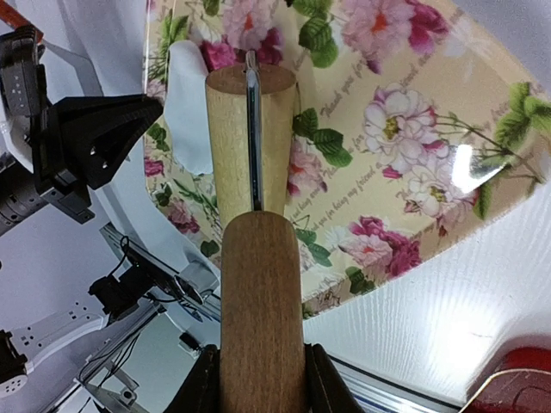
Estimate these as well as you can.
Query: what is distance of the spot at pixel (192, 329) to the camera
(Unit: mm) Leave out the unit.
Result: 743
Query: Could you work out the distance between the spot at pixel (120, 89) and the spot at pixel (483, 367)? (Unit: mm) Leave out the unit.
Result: 409
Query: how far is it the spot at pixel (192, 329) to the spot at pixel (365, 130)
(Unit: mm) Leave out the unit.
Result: 758
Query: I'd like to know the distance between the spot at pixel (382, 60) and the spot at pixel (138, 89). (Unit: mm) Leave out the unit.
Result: 214
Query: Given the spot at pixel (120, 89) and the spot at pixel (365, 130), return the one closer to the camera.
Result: spot at pixel (365, 130)
